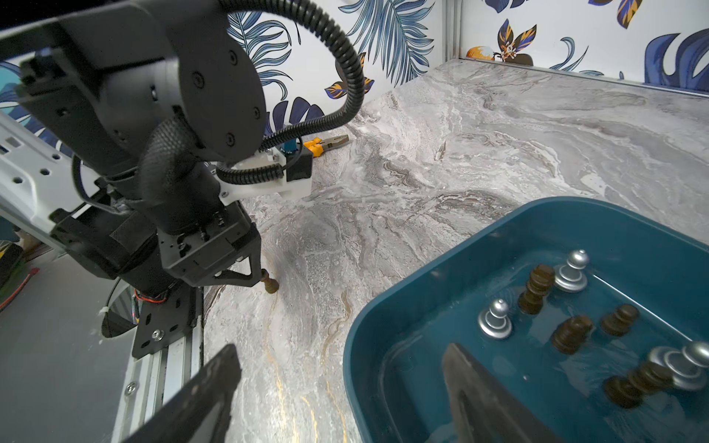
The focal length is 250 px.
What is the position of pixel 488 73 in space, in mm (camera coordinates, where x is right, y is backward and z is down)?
(328, -559, -302)

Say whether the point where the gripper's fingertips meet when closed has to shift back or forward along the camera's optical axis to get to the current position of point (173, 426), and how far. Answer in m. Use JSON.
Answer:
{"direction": "back", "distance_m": 0.035}

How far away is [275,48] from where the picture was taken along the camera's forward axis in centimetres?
54.3

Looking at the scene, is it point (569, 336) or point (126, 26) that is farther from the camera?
point (569, 336)

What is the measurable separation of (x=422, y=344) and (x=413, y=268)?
7.7 centimetres

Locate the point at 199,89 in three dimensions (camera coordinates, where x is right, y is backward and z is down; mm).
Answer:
(-62, -107, -51)

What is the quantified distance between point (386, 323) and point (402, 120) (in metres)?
0.413

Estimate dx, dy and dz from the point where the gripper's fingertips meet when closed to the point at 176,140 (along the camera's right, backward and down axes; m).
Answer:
(-0.074, -0.014, -0.082)

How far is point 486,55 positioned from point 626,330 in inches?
26.83

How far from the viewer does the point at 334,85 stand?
0.633 metres

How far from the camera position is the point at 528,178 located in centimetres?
32.2

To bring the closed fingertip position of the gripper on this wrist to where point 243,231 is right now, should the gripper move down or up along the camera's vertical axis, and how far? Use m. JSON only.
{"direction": "up", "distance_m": 0.040}

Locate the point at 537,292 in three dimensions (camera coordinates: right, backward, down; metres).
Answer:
(0.158, -0.202, 0.058)

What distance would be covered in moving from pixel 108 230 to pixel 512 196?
47.6 cm

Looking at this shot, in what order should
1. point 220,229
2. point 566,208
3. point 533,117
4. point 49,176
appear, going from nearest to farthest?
point 220,229, point 566,208, point 49,176, point 533,117

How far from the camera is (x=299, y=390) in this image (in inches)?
8.85

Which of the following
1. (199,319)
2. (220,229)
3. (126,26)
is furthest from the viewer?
(199,319)

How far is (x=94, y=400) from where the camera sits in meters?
0.267

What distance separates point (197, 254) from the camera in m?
0.169

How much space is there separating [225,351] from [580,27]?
0.715 m

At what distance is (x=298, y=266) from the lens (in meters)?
0.323

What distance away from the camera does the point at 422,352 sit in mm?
217

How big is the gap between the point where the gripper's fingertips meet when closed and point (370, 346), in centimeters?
11.8

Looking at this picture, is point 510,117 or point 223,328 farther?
point 510,117

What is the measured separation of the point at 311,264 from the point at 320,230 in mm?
53

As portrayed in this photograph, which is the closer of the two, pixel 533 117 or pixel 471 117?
pixel 533 117

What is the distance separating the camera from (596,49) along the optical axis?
45.5cm
